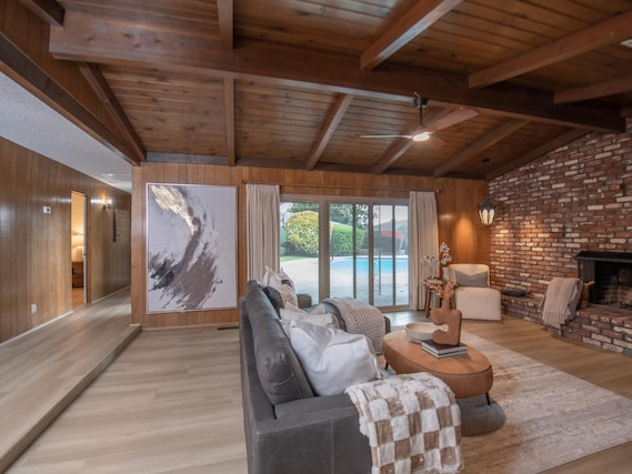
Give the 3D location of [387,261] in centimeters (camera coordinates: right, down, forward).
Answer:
(135, 46, 590)

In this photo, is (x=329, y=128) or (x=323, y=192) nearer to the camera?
(x=329, y=128)

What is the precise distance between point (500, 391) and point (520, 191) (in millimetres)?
4282

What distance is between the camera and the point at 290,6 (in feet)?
7.67

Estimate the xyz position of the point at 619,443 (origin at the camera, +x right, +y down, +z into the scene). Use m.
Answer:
(2.06, 1.40, 2.06)

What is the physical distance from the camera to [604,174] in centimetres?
441

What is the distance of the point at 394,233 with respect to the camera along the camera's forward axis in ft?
19.4

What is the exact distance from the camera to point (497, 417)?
2.37 m

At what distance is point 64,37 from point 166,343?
3441 mm

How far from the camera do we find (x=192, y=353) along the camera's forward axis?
3.87m

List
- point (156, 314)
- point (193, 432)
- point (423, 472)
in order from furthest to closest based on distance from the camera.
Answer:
point (156, 314)
point (193, 432)
point (423, 472)

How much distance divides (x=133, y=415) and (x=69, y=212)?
463 cm

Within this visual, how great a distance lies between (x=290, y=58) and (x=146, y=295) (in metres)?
3.94

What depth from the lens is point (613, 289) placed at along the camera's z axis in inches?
174

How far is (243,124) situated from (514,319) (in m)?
5.30

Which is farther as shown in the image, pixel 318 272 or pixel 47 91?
pixel 318 272

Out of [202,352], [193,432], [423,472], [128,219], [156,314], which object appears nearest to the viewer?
[423,472]

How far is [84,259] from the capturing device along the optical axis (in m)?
6.27

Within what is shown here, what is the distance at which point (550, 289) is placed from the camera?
4530 mm

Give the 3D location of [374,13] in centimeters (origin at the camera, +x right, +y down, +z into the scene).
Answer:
(45, -171, 239)

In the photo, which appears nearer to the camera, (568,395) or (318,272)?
(568,395)

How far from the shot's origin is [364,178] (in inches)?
225

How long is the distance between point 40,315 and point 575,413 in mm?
6515
